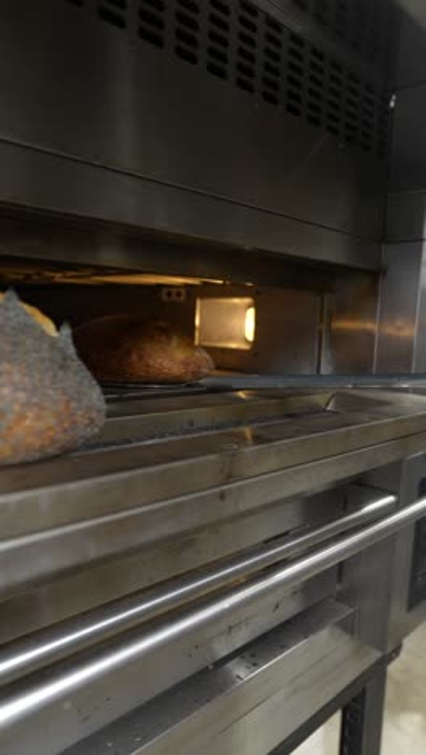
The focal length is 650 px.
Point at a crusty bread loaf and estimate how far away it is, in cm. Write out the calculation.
Position in the image: (139, 350)
Endpoints: (75, 339), (213, 367)
Span in the image = √((213 - 75)² + (367 - 339)²) = 141 px
Real span ≈ 23.0 cm
Distance from the camera = focal length × real span / span in the image = 650 × 23.0 / 141 = 106.0 cm
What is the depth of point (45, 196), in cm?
80.0
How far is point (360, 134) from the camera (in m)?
1.205
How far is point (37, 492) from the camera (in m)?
0.600
